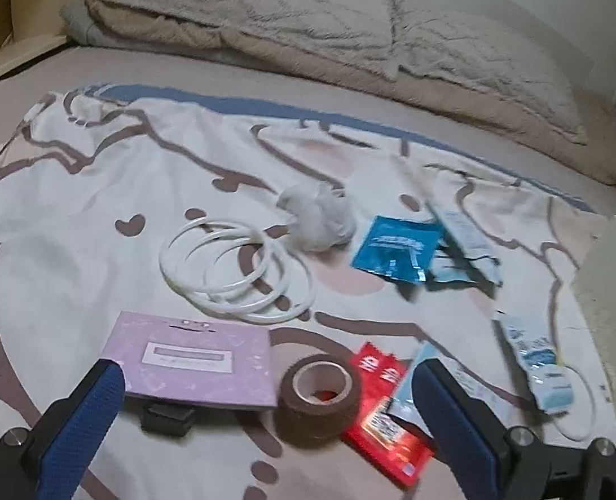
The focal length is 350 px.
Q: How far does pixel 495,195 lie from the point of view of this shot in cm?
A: 40.3
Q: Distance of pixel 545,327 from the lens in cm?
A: 27.8
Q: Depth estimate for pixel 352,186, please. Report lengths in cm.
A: 34.8
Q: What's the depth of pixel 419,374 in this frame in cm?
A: 10.5
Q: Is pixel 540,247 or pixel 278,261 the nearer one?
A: pixel 278,261
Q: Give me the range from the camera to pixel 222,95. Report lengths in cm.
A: 48.4
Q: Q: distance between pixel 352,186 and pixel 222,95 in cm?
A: 28.0
